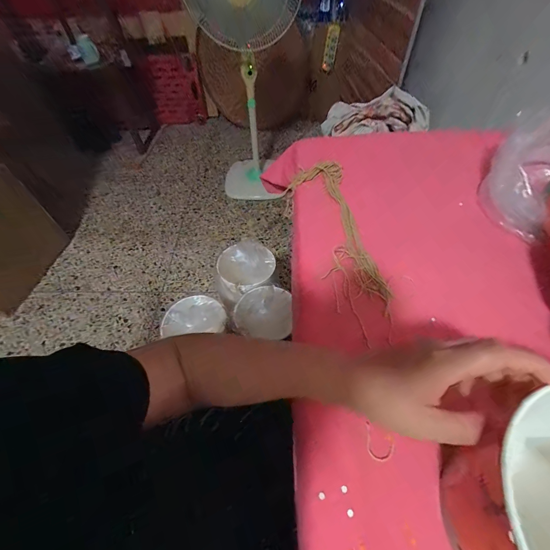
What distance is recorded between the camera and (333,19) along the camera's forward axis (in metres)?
1.82

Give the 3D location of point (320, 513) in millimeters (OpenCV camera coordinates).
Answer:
(41, 213, 255)

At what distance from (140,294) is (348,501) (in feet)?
4.17

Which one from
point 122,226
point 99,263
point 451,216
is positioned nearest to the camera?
point 451,216

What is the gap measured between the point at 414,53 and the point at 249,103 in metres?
0.77

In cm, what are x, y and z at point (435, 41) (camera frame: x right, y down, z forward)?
(58.9, -85.6, 104.7)

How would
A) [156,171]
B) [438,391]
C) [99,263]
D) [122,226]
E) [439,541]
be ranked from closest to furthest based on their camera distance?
[438,391], [439,541], [99,263], [122,226], [156,171]

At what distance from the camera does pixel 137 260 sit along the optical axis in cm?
144.1

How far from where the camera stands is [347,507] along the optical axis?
0.26m

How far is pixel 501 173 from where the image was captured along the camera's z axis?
46.4cm

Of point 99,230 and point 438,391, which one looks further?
point 99,230

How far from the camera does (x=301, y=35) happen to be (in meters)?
1.91

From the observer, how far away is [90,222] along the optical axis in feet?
5.40

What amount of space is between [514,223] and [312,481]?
46.8 centimetres

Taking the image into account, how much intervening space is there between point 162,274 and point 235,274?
2.337 feet

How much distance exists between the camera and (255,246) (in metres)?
0.82

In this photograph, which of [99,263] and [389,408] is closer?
[389,408]

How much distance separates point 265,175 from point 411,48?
101.3cm

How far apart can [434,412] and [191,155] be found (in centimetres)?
225.9

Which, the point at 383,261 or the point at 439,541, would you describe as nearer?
the point at 439,541

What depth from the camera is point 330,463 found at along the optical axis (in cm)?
27.6

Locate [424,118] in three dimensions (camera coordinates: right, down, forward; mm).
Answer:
(525, -551, 1004)

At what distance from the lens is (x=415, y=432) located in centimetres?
20.3
